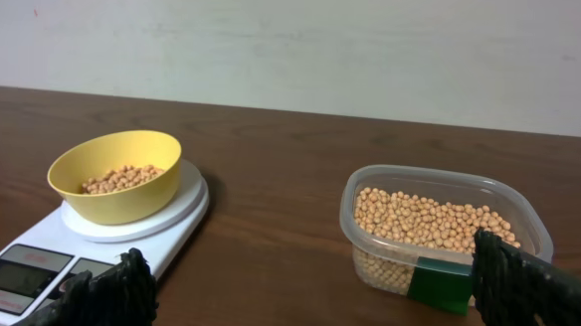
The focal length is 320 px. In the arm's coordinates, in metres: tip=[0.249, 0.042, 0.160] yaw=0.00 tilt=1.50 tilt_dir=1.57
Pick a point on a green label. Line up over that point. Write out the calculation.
Green label: pixel (439, 282)
Going straight down, the gripper lands: below the picture
Error right in the picture ≈ 0.109 m
Error up in the picture ≈ 0.106 m
Picture right, in the arm's axes = (cos(yaw), sin(yaw)) = (cos(0.00), sin(0.00)) = (1.000, 0.000)
Picture up, in the arm's axes = (-sin(yaw), cos(yaw)) = (0.000, 1.000)
Move = error right · picture right + error up · picture up = 0.109 · (1.000, 0.000) + 0.106 · (0.000, 1.000) = (0.109, 0.106) m
Target = tip + move = (0.249, 0.042) + (0.109, 0.106) = (0.358, 0.148) m
Length of the move = √(0.109² + 0.106²) = 0.152 m
Lined up to begin with (within 0.02 m)? 0.152 ≥ 0.02, so no
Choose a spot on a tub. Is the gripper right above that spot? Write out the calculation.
Tub: pixel (439, 230)
Going straight down, the gripper lands: below the picture
Error right in the picture ≈ 0.123 m
Error up in the picture ≈ 0.154 m
Picture right, in the arm's axes = (cos(yaw), sin(yaw)) = (cos(0.00), sin(0.00)) = (1.000, 0.000)
Picture up, in the arm's axes = (-sin(yaw), cos(yaw)) = (0.000, 1.000)
Move = error right · picture right + error up · picture up = 0.123 · (1.000, 0.000) + 0.154 · (0.000, 1.000) = (0.123, 0.154) m
Target = tip + move = (0.249, 0.042) + (0.123, 0.154) = (0.372, 0.196) m
Length of the move = √(0.123² + 0.154²) = 0.197 m
Lined up (within 0.02 m)? 0.197 ≥ 0.02, so no
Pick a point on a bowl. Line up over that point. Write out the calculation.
Bowl: pixel (116, 174)
Going straight down, the gripper lands: below the picture
Error right in the picture ≈ -0.200 m
Error up in the picture ≈ 0.231 m
Picture right, in the arm's axes = (cos(yaw), sin(yaw)) = (cos(0.00), sin(0.00)) = (1.000, 0.000)
Picture up, in the arm's axes = (-sin(yaw), cos(yaw)) = (0.000, 1.000)
Move = error right · picture right + error up · picture up = -0.200 · (1.000, 0.000) + 0.231 · (0.000, 1.000) = (-0.200, 0.231) m
Target = tip + move = (0.249, 0.042) + (-0.200, 0.231) = (0.049, 0.273) m
Length of the move = √((-0.200)² + 0.231²) = 0.306 m
Lined up to begin with (within 0.02 m)? 0.306 ≥ 0.02, so no
